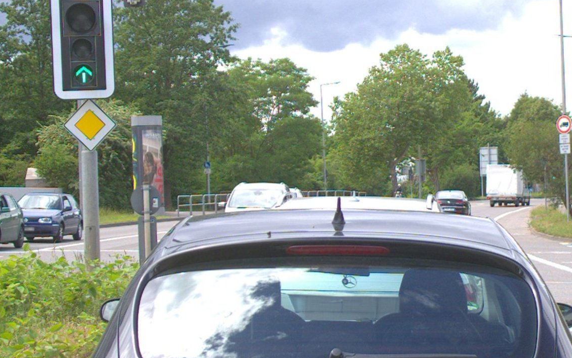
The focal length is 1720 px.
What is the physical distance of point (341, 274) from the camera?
4939 mm

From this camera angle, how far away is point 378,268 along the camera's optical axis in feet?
16.2

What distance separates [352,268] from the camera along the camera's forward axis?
4957 millimetres

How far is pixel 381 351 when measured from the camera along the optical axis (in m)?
5.28

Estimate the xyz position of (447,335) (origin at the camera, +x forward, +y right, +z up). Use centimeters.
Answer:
(583, 55, -53)

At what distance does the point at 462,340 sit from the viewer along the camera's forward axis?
5.29 meters

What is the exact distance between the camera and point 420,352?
207 inches

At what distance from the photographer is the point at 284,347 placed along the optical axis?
5371 millimetres

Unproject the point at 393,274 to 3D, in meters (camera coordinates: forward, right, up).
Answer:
(4.88, 0.31, -0.27)

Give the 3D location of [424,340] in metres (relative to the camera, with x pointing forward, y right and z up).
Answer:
(5.33, 0.43, -0.50)

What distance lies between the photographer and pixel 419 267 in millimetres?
4819

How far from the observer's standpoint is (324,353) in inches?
205
